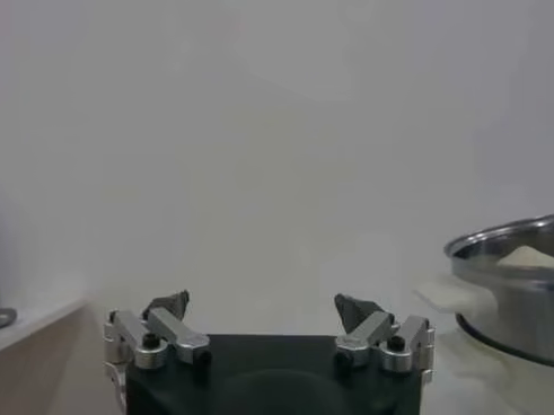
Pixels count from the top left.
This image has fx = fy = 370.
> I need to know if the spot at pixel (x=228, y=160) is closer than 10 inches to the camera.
No
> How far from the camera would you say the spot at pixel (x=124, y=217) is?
671 millimeters
